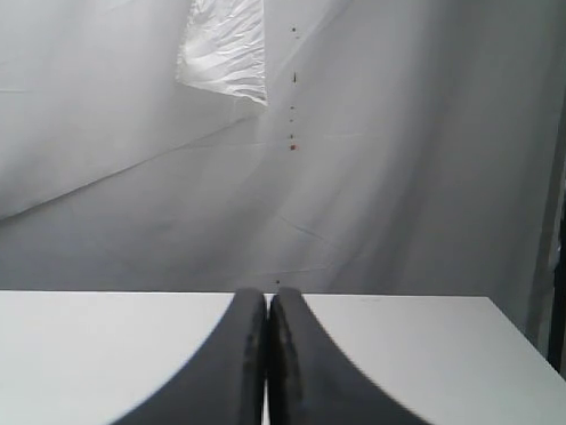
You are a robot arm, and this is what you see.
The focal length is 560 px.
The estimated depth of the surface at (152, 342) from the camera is 22.8 inches.
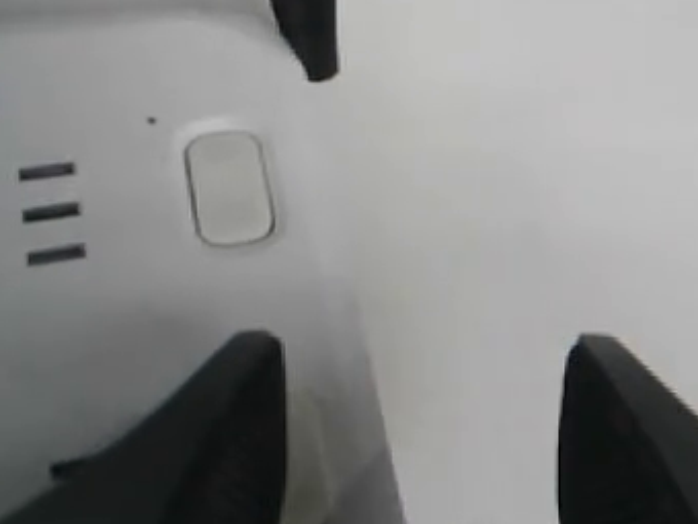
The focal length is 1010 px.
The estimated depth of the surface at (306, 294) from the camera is 6.0 inches.
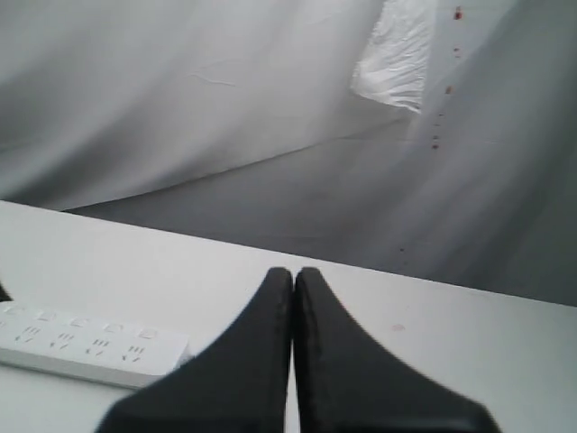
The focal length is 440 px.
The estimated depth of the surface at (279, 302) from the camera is 3.7 inches.
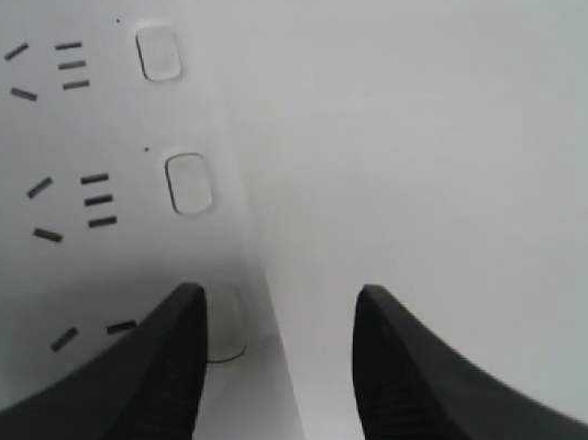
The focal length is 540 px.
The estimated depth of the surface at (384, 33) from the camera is 8.2 inches.
